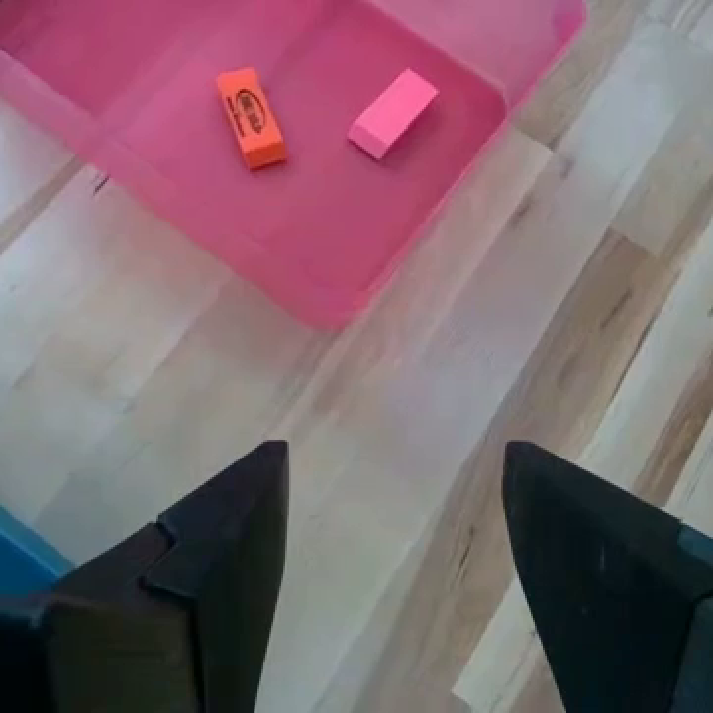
(1) Suppose the orange eraser at <254, 125> and the pink eraser at <381, 125> swapped spots. In the image, which side of the orange eraser at <254, 125> would the pink eraser at <381, 125> then be on: left or right?
Solution: Left.
(2) If a zoomed-in crop is centered on the orange eraser at <254, 125> and I want it on the pink eraser at <381, 125> instead, which way do I slide the crop, left or right?
Solution: Right.
